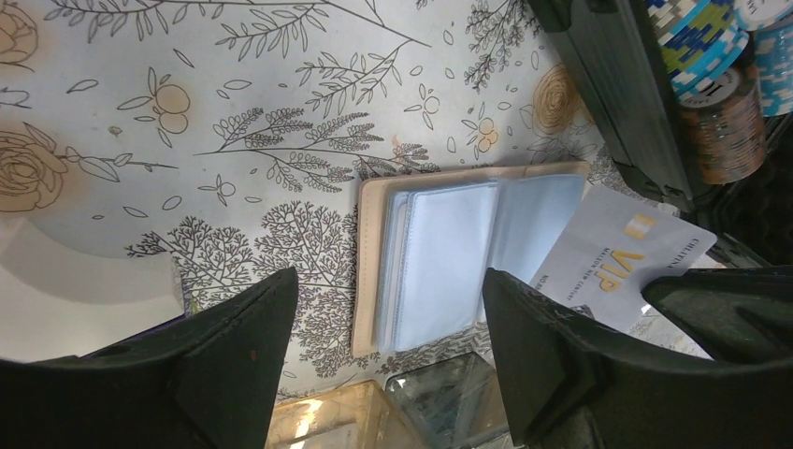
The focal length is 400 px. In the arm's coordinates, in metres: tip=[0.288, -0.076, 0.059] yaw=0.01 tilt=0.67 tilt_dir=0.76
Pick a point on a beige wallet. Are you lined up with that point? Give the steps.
Beige wallet: pixel (378, 187)
Going straight down, the gripper lands at: (339, 228)
Error right in the image ≈ 0.018 m
Error up in the image ≈ 0.020 m
Image right, in the arm's axes = (cos(yaw), sin(yaw)) = (cos(0.01), sin(0.01)) = (1.000, 0.010)
Image up, in the arm's axes = (-sin(yaw), cos(yaw)) = (-0.010, 1.000)
Move = error right × image right + error up × image up = 0.018 × (1.000, 0.010) + 0.020 × (-0.010, 1.000) = (0.018, 0.020) m
New position = tip + move = (0.288, -0.076) + (0.018, 0.020) = (0.306, -0.056) m
Distance to move = √(0.018² + 0.020²) = 0.027 m
Lined up (within 0.02 m)? 0.027 ≥ 0.02, so no
